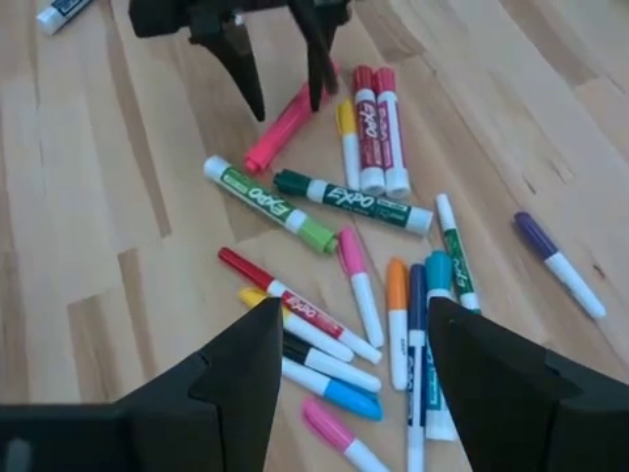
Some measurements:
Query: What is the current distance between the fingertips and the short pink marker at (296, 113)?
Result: 27.2 cm
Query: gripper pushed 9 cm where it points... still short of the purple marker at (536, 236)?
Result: yes
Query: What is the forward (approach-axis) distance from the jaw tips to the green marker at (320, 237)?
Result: 19.1 cm
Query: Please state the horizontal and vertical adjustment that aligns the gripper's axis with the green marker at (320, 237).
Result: 0.7 cm to the left and 5.2 cm down
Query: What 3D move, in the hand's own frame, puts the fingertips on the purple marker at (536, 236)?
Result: 14.8 cm to the right, 5.0 cm down and 18.9 cm forward
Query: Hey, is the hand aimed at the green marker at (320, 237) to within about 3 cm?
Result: no
